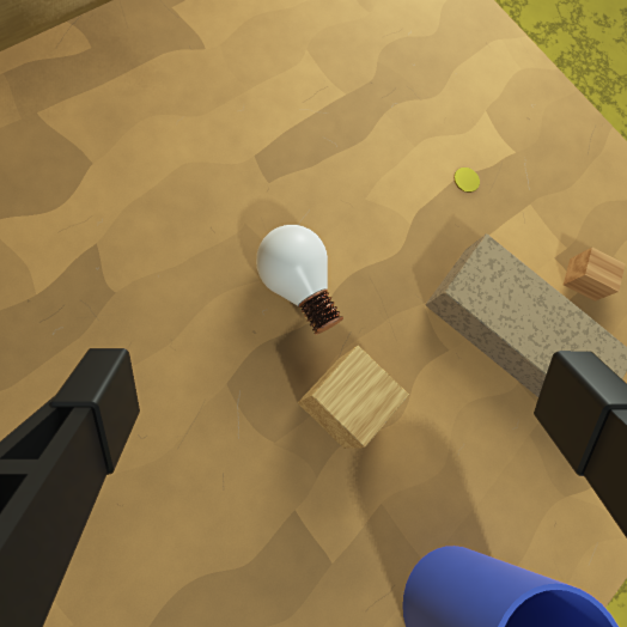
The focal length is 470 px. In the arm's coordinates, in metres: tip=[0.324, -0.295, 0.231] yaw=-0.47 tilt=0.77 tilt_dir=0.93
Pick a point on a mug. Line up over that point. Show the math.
Mug: at (479, 604)
Spot straight below the gripper: (236, 435)
Offset right in the picture ≈ 0.133 m
Offset up in the picture ≈ -0.095 m
Picture right, in the arm's axes = (cos(yaw), sin(yaw)) = (cos(-0.47), sin(-0.47)) = (0.892, -0.453)
Picture up, in the arm's axes = (-sin(yaw), cos(yaw)) = (0.453, 0.892)
Move = offset right · picture right + offset up · picture up = 0.133 · (0.892, -0.453) + (-0.095) · (0.453, 0.892) = (0.076, -0.145) m
Target = tip + move = (0.324, -0.295) + (0.076, -0.145) = (0.400, -0.440) m
Distance to move = √(0.076² + (-0.145)²) = 0.164 m
Lined up before the move (within 0.02 m)? 0.164 ≥ 0.02, so no
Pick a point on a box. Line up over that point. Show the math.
Box: at (517, 315)
Spot straight below the gripper: (236, 435)
Offset right in the picture ≈ 0.218 m
Offset up in the picture ≈ 0.096 m
Picture right, in the arm's axes = (cos(yaw), sin(yaw)) = (cos(-0.47), sin(-0.47)) = (0.892, -0.453)
Picture up, in the arm's axes = (-sin(yaw), cos(yaw)) = (0.453, 0.892)
Move = offset right · picture right + offset up · picture up = 0.218 · (0.892, -0.453) + 0.096 · (0.453, 0.892) = (0.238, -0.013) m
Target = tip + move = (0.324, -0.295) + (0.238, -0.013) = (0.562, -0.308) m
Distance to move = √(0.238² + (-0.013)²) = 0.238 m
Lined up before the move (within 0.02 m)? 0.238 ≥ 0.02, so no
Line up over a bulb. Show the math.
Bulb: at (298, 273)
Spot straight below the gripper: (236, 435)
Offset right in the picture ≈ 0.037 m
Offset up in the picture ≈ 0.113 m
Picture right, in the arm's axes = (cos(yaw), sin(yaw)) = (cos(-0.47), sin(-0.47)) = (0.892, -0.453)
Picture up, in the arm's axes = (-sin(yaw), cos(yaw)) = (0.453, 0.892)
Move = offset right · picture right + offset up · picture up = 0.037 · (0.892, -0.453) + 0.113 · (0.453, 0.892) = (0.084, 0.084) m
Target = tip + move = (0.324, -0.295) + (0.084, 0.084) = (0.408, -0.211) m
Distance to move = √(0.084² + 0.084²) = 0.119 m
Lined up before the move (within 0.02 m)? 0.119 ≥ 0.02, so no
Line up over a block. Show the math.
Block: at (353, 399)
Spot straight below the gripper: (236, 435)
Offset right in the picture ≈ 0.075 m
Offset up in the picture ≈ 0.023 m
Picture right, in the arm's axes = (cos(yaw), sin(yaw)) = (cos(-0.47), sin(-0.47)) = (0.892, -0.453)
Picture up, in the arm's axes = (-sin(yaw), cos(yaw)) = (0.453, 0.892)
Move = offset right · picture right + offset up · picture up = 0.075 · (0.892, -0.453) + 0.023 · (0.453, 0.892) = (0.077, -0.013) m
Target = tip + move = (0.324, -0.295) + (0.077, -0.013) = (0.401, -0.308) m
Distance to move = √(0.077² + (-0.013)²) = 0.078 m
Lined up before the move (within 0.02 m)? 0.078 ≥ 0.02, so no
